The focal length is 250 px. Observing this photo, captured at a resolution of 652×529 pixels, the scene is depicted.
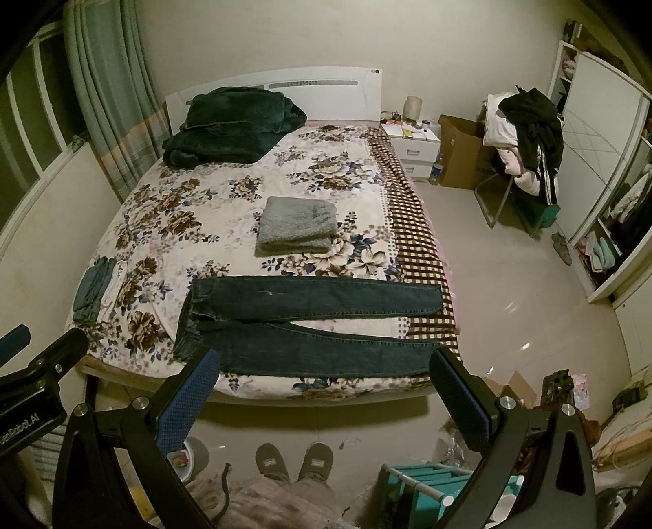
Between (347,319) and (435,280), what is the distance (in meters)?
0.374

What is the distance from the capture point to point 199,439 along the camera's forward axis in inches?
35.90

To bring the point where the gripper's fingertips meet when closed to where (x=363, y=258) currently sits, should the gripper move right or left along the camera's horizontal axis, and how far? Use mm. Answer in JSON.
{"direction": "right", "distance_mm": 125}

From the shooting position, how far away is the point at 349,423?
1.026m

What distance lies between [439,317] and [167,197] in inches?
58.57

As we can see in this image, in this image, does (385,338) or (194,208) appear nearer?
(385,338)

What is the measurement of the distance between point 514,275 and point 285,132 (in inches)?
80.68

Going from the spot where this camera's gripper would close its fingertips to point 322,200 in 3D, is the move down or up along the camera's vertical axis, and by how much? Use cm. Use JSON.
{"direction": "up", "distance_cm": 35.8}

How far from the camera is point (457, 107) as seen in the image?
177.1cm

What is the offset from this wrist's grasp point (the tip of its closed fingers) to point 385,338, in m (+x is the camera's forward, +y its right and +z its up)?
(0.658, 0.180, -0.174)

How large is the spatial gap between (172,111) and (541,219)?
11.610ft

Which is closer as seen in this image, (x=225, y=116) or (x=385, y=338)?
(x=385, y=338)

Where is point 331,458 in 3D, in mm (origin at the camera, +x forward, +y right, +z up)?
(909, 6, -837)

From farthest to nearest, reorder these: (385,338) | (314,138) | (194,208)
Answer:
(314,138) → (194,208) → (385,338)

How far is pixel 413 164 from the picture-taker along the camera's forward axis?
6.354 feet

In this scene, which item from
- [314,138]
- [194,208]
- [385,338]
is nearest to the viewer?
[385,338]

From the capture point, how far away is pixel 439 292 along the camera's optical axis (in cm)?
85.5

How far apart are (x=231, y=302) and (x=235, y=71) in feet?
6.370

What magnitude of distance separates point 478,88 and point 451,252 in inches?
67.18

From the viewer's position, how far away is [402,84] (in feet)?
5.343

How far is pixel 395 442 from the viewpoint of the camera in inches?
38.12

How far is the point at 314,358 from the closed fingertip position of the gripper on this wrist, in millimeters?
666

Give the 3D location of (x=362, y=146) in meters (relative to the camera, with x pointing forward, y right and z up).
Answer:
(1.485, 0.210, 0.853)

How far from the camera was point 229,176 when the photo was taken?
126.3 cm

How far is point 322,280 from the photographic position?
87.6cm

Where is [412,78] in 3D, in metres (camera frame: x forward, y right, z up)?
(1.578, 0.713, 1.709)
